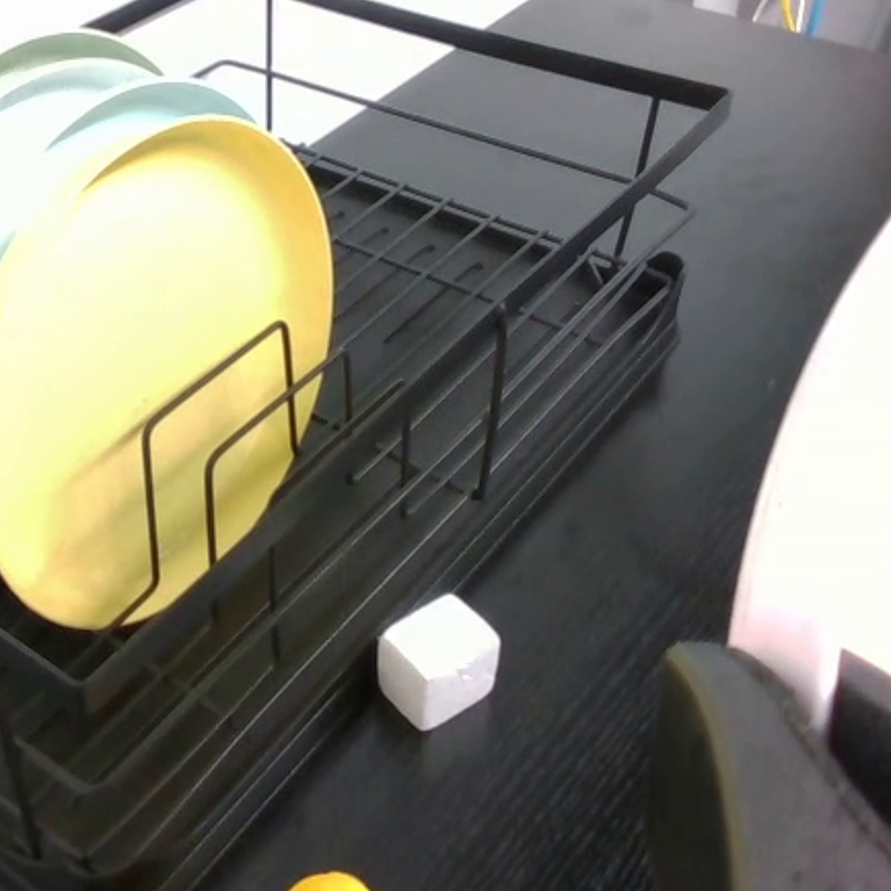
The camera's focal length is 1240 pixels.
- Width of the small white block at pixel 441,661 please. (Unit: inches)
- 1.9 inches
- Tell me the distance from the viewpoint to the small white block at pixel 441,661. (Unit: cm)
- 46.8 centimeters
